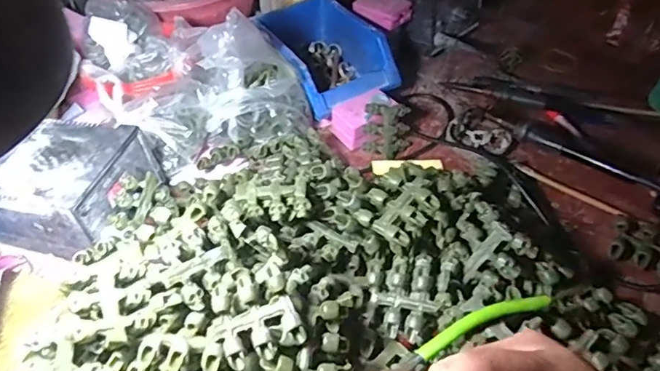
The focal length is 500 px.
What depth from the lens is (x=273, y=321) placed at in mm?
340

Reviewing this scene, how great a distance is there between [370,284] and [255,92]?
0.247 m

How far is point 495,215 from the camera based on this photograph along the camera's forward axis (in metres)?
0.404

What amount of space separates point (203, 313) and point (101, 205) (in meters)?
0.169

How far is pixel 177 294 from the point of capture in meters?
0.351

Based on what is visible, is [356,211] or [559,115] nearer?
[356,211]

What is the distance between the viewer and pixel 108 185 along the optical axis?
0.454m

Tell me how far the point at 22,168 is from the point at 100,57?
0.201m

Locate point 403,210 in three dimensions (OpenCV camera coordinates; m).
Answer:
(0.059, 0.020, 0.416)

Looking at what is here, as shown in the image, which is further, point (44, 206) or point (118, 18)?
point (118, 18)

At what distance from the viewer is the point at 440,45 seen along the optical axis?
2.238ft

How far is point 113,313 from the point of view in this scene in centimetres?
32.4

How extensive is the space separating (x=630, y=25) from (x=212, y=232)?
22.70 inches

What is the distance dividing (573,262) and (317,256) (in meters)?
0.215

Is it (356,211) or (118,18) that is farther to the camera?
(118,18)

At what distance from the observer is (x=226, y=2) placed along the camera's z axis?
2.246 feet

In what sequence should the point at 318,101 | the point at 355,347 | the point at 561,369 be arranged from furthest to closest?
the point at 318,101, the point at 355,347, the point at 561,369

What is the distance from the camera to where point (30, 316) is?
39.0cm

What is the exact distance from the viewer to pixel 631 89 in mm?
673

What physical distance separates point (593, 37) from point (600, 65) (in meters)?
0.038

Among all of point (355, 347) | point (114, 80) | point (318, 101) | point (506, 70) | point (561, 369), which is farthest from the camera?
point (506, 70)

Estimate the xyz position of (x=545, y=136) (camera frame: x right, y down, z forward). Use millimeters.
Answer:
(215, -50, 520)

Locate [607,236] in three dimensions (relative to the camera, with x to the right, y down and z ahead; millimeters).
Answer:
(258, 47, 492)
